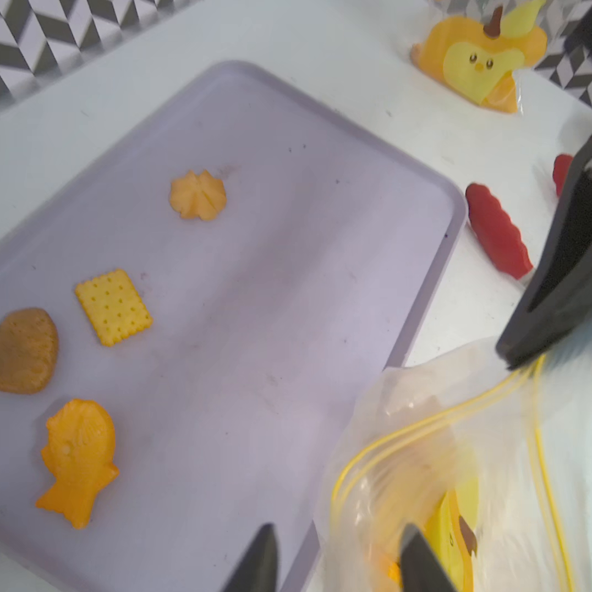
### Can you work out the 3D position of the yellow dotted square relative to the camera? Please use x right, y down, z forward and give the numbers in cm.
-14.2, -0.7, 26.2

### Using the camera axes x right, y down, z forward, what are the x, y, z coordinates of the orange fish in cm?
-13.8, 8.0, 21.7

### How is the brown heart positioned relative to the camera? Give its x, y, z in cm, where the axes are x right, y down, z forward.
-19.4, 2.0, 23.6

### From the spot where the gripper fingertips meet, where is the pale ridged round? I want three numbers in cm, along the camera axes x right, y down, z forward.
-9.6, -14.7, 21.3

